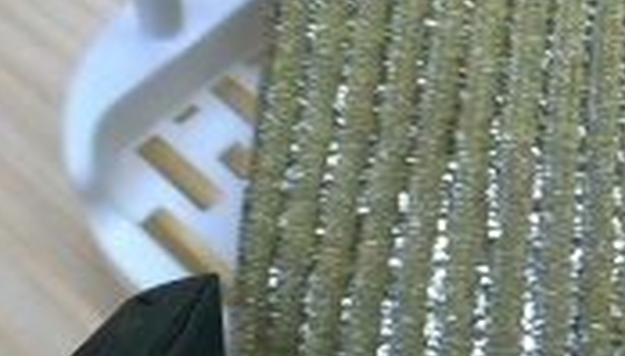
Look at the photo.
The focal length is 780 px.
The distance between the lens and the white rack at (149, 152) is 139 millimetres.
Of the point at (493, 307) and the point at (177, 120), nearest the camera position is the point at (493, 307).
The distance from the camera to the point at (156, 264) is 131 millimetres.
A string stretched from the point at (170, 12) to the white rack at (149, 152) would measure 24 millimetres.
